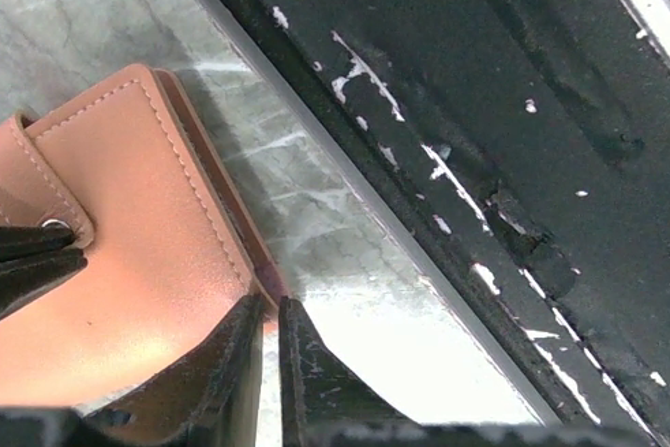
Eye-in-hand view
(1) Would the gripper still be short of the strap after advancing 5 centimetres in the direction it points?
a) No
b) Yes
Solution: a) No
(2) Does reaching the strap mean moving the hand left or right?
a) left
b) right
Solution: a) left
